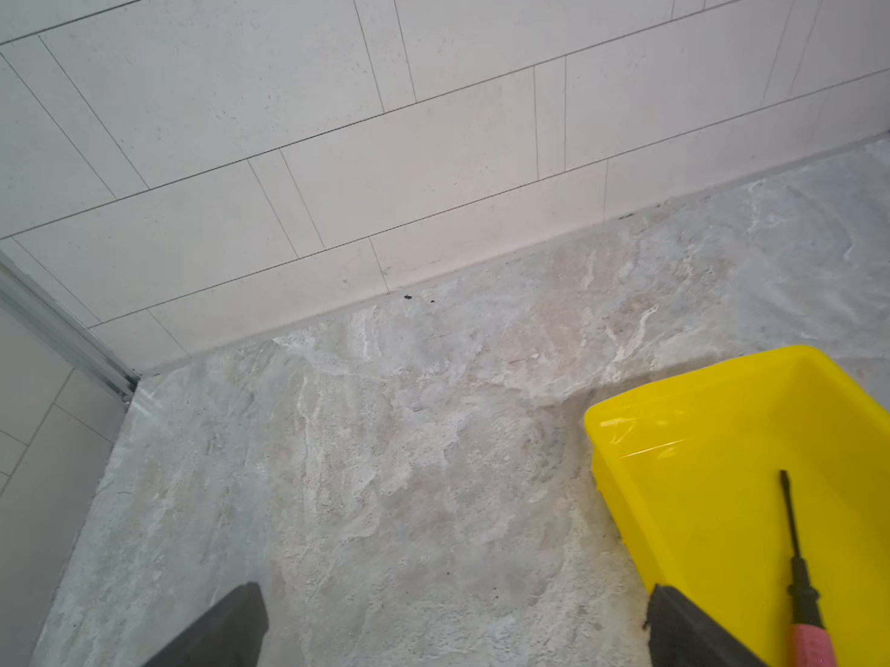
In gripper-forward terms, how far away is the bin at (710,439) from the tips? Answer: 21.5 centimeters
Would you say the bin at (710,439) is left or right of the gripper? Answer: right
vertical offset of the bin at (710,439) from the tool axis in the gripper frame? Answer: 11.8 centimeters down
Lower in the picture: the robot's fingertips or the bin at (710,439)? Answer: the robot's fingertips
